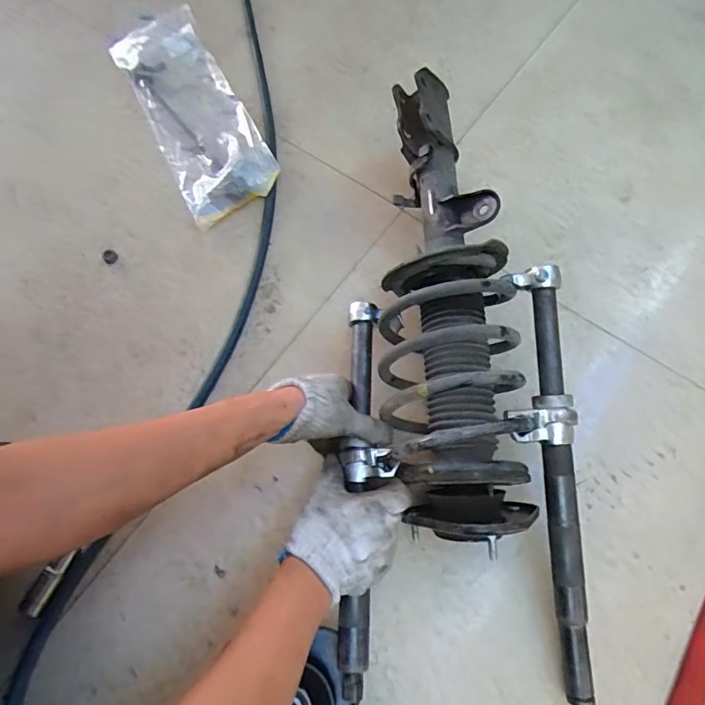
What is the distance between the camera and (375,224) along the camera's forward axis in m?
0.746

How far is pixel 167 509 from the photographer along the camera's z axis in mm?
588

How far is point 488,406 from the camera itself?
1.799ft

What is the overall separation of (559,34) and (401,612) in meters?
0.977

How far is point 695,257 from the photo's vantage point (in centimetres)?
71.3

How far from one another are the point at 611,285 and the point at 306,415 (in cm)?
50.3

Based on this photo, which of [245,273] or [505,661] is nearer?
[505,661]

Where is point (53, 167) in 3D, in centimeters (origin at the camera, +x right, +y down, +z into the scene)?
(-45.9, -28.3, 75.3)

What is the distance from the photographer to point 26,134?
77.8 cm

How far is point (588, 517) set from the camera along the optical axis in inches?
23.15

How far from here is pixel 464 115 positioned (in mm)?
811

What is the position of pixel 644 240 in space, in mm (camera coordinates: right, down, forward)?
(431, -165, 730)

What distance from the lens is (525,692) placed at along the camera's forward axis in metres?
0.526

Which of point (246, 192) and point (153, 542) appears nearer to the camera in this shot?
point (153, 542)

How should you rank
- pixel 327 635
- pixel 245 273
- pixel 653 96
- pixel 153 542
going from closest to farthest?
pixel 327 635 < pixel 153 542 < pixel 245 273 < pixel 653 96

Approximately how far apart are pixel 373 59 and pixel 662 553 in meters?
0.860

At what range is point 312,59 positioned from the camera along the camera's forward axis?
84.1 cm

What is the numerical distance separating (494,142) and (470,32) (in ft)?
0.897

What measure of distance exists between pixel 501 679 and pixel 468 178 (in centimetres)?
64.9

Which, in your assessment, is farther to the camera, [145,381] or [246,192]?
[246,192]

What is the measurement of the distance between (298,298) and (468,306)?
24.6 cm

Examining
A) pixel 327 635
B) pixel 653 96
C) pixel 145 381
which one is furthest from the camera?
pixel 653 96

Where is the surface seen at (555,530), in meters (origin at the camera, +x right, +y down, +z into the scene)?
(0.214, 0.188, 0.523)
